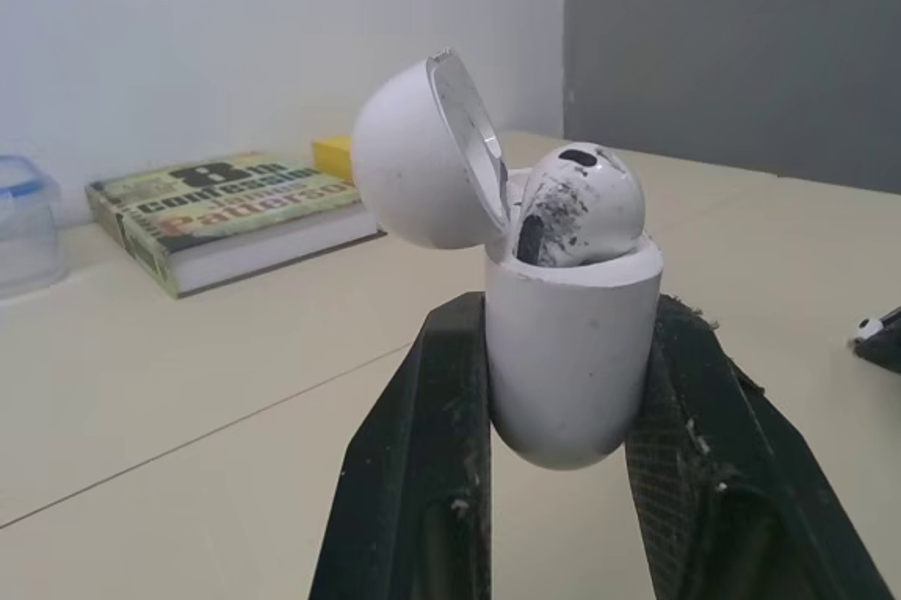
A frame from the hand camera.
[request] Looking at the picture, what's the actual width of the seated earbud @ [583, 198]?
A: 2.7 cm
B: 1.4 cm
[reply] B
[request] What is the true 3D distance from the lid @ [430, 173] to the seated earbud @ [583, 198]? [centimeters]
[reply] 1.7 cm.
[request] Give me the depth of the seated earbud @ [583, 198].
A: 13.7 cm
B: 28.0 cm
C: 6.7 cm
[reply] C
[request] How wide does the hand have to open to take the lid @ [430, 173]? [centimeters]
[reply] 1.7 cm.
[request] Tell me the distance from the viewpoint to the lid @ [430, 173].
A: 6.3 cm
B: 4.4 cm
[reply] A
